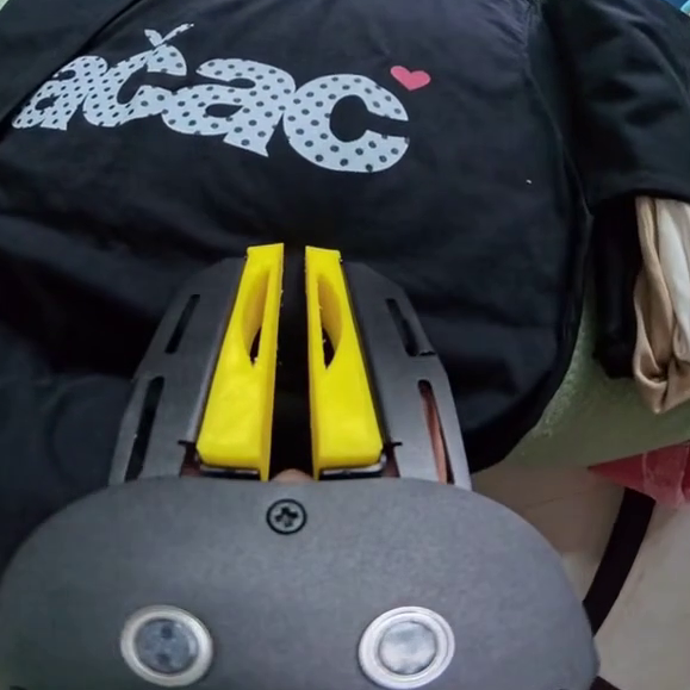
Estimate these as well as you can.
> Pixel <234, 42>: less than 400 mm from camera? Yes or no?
Yes.
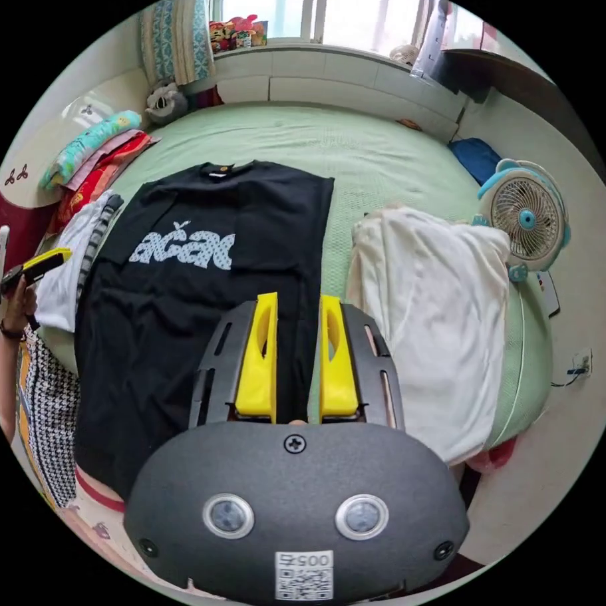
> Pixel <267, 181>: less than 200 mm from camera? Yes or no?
No.
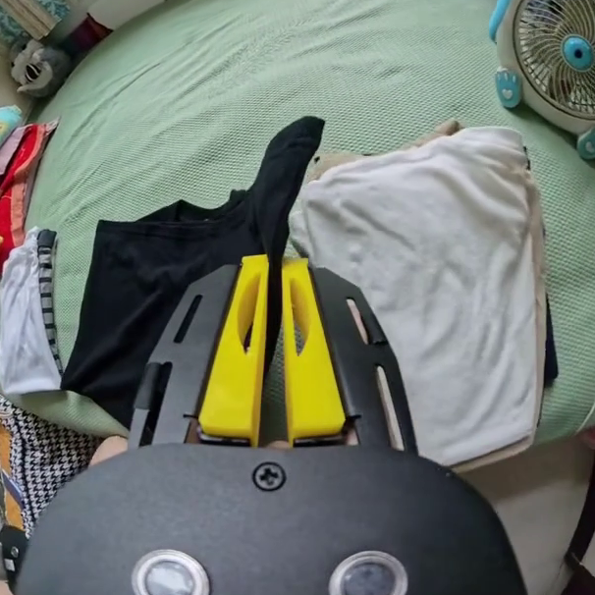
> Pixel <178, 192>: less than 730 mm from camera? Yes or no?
Yes.
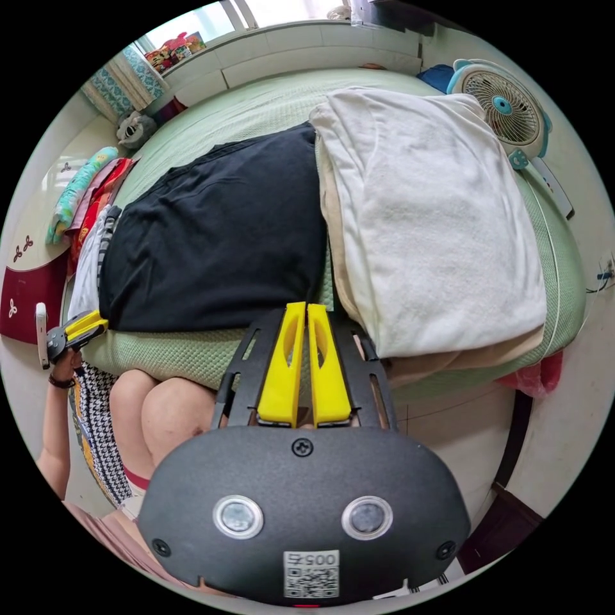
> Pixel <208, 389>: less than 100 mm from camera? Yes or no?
No.
